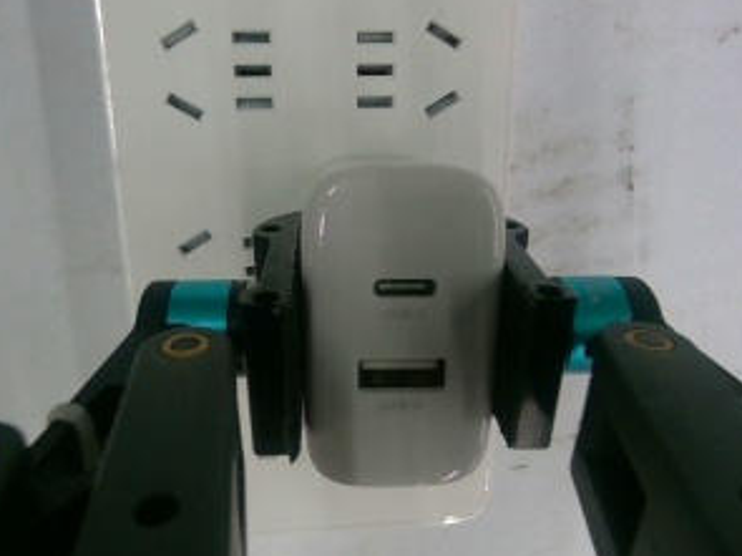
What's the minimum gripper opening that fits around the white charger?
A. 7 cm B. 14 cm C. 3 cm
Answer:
C. 3 cm
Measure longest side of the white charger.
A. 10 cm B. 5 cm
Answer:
B. 5 cm
